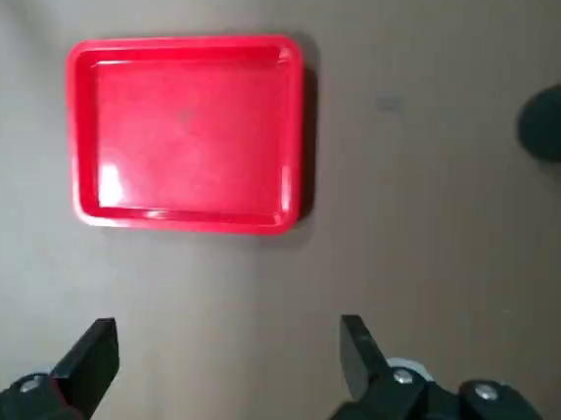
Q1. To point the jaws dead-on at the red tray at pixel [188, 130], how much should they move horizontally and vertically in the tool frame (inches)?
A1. 3.4 inches left and 3.5 inches up.

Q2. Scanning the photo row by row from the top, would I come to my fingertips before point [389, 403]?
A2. Yes.

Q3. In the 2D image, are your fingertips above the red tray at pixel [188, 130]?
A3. No.

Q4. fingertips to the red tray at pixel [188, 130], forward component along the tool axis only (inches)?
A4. 16.0 inches.

